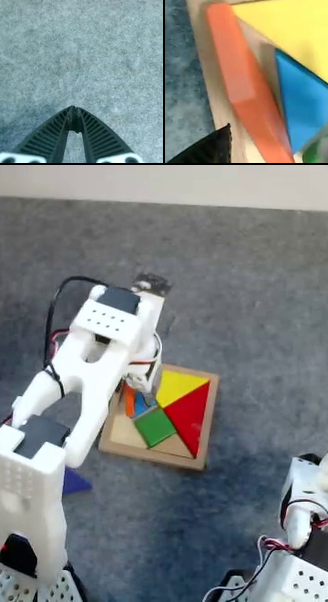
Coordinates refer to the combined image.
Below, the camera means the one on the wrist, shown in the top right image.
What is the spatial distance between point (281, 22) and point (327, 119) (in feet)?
0.143

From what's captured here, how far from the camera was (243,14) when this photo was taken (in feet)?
0.388

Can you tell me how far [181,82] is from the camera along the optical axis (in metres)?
0.141

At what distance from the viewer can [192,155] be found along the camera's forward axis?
0.356 ft

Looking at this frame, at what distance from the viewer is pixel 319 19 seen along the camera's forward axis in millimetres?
118

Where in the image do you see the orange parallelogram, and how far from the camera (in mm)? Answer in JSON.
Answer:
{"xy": [249, 95], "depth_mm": 112}

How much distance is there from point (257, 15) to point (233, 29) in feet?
0.033

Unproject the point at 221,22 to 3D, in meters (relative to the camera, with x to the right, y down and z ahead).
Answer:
(-0.008, -0.020, 0.114)

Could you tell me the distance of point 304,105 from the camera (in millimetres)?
133

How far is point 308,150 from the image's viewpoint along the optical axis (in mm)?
147

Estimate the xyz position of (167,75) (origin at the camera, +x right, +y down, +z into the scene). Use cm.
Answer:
(-3.3, -0.3, 14.0)

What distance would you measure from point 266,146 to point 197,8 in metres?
0.057

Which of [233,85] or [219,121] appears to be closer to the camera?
[233,85]

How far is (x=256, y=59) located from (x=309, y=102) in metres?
0.027

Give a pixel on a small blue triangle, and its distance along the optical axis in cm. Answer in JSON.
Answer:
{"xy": [305, 98], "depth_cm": 13.1}

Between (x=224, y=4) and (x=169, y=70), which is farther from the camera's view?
(x=169, y=70)

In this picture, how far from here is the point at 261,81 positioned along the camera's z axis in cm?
12.4

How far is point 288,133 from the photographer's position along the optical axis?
5.50 inches
